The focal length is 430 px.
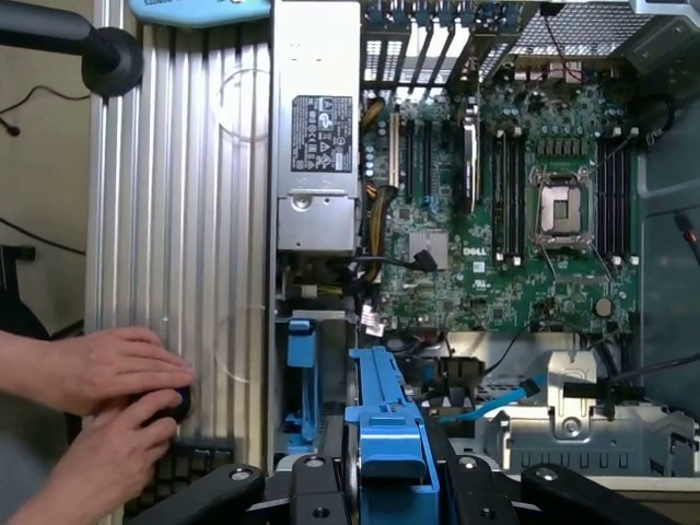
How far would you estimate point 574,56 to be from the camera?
1.538 ft

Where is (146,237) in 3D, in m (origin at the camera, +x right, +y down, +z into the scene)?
(-0.251, -0.037, 0.529)

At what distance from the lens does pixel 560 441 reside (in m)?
0.419

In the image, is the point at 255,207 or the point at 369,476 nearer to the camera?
the point at 369,476

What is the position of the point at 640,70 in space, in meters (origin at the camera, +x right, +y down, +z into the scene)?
(0.313, -0.212, 0.458)

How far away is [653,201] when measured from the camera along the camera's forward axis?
0.481m

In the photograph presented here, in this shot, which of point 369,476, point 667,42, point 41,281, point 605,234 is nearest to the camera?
point 369,476

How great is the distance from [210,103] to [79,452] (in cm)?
41.4

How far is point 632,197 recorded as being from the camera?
50.4 centimetres

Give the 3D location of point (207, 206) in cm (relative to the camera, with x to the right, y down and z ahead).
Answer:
(-17.5, -7.6, 53.1)

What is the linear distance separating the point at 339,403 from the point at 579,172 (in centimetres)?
38.2

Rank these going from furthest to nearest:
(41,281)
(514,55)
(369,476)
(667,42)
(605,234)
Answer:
(41,281) > (605,234) > (514,55) > (667,42) > (369,476)

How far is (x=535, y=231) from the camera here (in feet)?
1.640

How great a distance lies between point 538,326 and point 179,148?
482 mm

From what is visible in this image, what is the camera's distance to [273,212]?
0.353 meters

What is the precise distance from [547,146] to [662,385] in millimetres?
293

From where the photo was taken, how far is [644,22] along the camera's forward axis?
1.321 feet

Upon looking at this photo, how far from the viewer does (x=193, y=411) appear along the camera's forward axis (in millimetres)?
522

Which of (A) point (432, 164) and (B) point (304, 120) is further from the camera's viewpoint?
(A) point (432, 164)

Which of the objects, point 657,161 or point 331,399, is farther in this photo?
point 657,161

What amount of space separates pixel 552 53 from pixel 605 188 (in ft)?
0.547

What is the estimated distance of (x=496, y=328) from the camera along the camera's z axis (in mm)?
503

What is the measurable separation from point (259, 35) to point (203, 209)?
22.7cm
